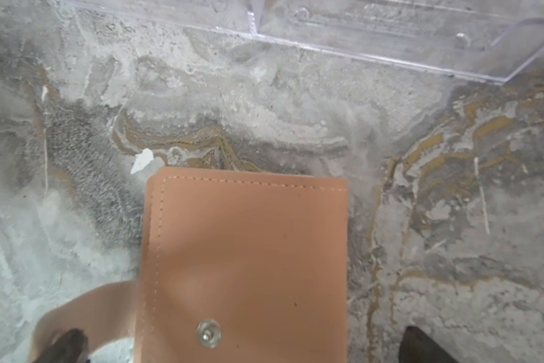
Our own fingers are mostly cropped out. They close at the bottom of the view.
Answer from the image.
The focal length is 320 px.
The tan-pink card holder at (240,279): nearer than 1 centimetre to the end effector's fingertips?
No
